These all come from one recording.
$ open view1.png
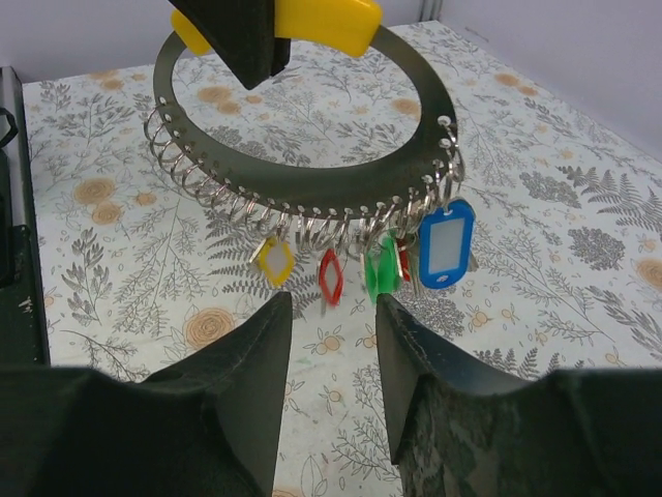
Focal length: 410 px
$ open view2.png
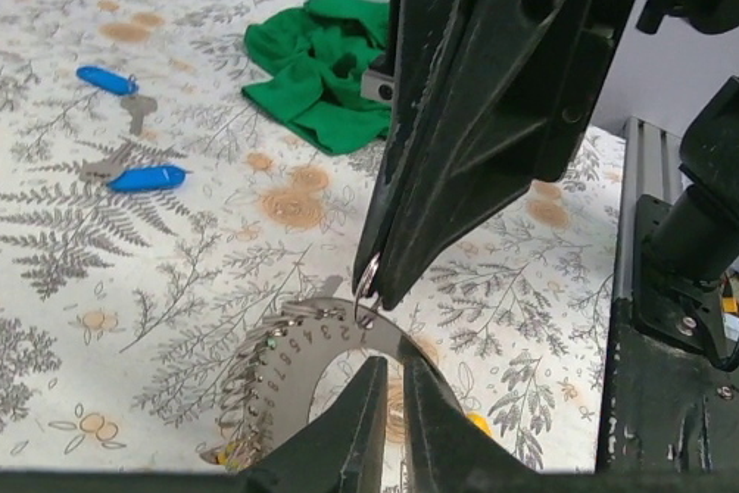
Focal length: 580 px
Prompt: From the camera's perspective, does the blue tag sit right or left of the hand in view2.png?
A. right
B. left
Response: B

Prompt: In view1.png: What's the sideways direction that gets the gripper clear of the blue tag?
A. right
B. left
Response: B

